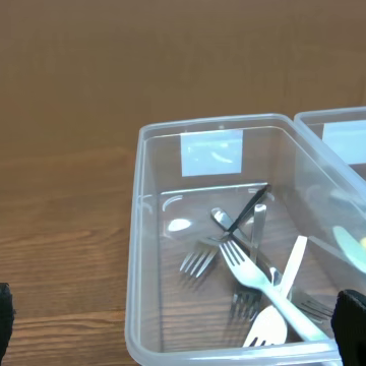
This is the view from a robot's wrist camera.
Question: How far should the end effector advance along its axis to be level with the forks seen at (250, 280)?
Answer: around 6.1 in

Question: For alignment with the forks seen at (250, 280), is a left correction of the hand required? Return a boolean.
Answer: false

Question: left or right for the dark utensil seen at (247, 208)
Answer: right

Question: The dark utensil seen at (247, 208): still ahead of the fingertips after they advance 20 in in the direction they face? Return a boolean.
Answer: false

